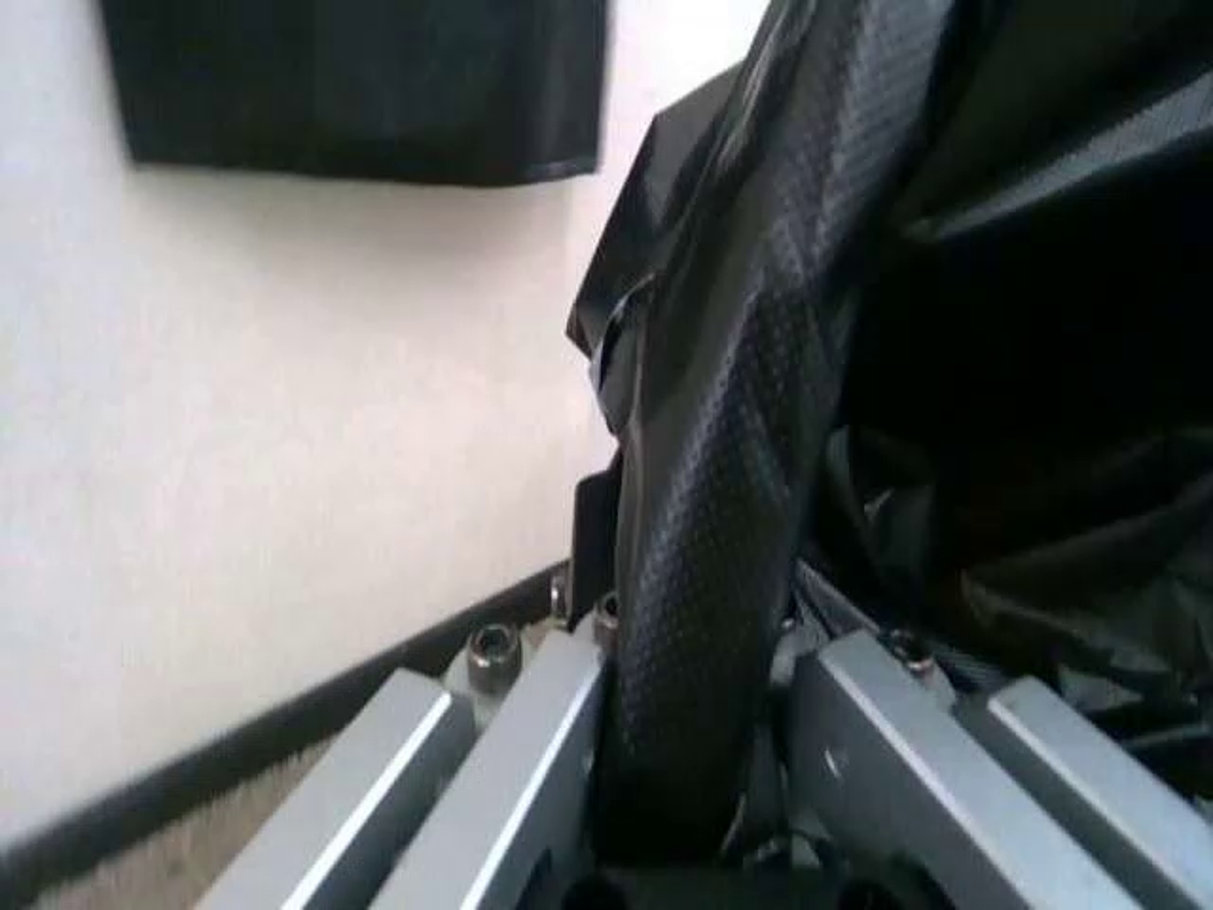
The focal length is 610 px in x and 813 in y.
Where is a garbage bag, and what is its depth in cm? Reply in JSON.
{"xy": [389, 90], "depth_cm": 35.4}
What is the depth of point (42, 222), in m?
0.312
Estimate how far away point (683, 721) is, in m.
0.080
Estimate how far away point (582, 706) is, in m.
0.080
